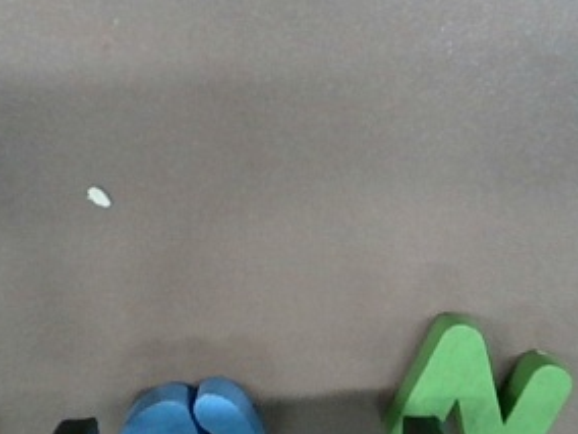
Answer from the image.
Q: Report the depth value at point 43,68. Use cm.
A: 16 centimeters
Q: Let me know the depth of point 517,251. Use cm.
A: 16 centimeters
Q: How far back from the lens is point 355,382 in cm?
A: 17 centimeters
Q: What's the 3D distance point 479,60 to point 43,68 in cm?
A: 9 centimeters
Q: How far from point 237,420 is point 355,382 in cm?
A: 3 centimeters
